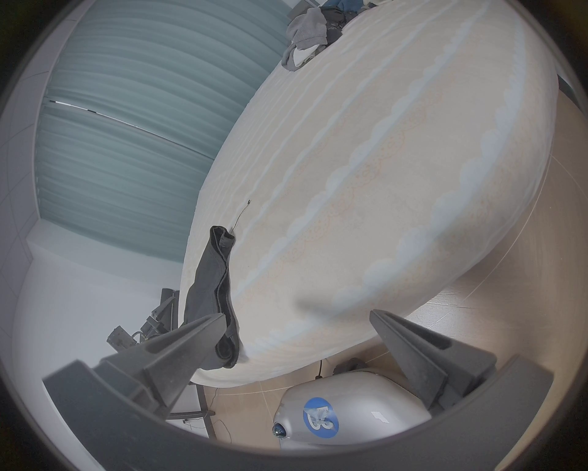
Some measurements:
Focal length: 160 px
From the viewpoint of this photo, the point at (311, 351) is 14 cm away.
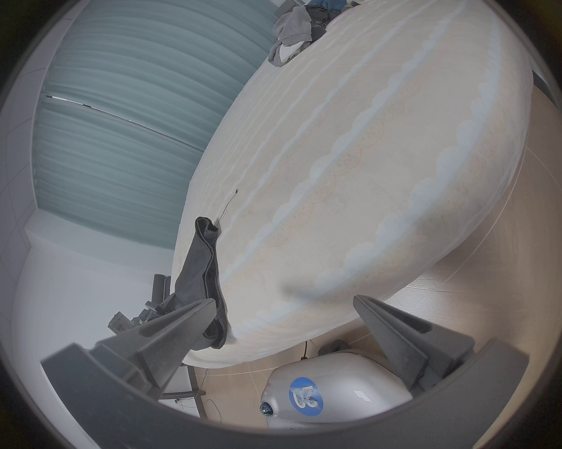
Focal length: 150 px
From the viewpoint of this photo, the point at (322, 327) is 14 cm away.
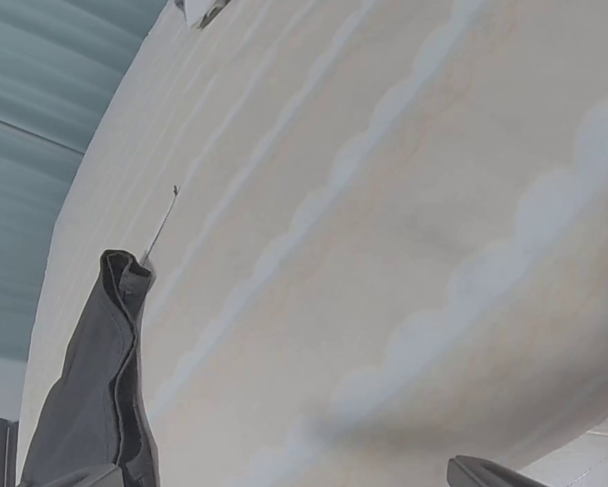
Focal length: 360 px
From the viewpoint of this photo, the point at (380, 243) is 13 cm away.
